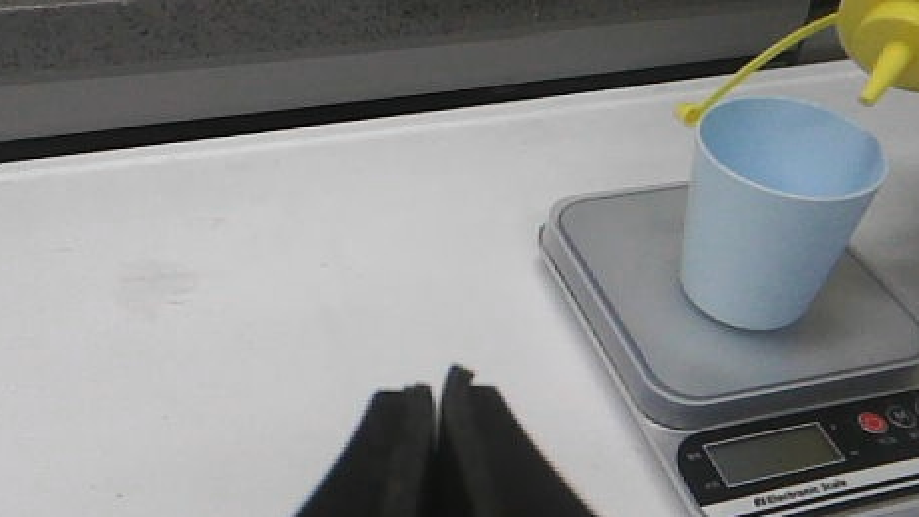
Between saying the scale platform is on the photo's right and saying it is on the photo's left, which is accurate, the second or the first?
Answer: The first.
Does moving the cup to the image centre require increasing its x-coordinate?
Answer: No.
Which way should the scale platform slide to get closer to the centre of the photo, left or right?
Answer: Left.
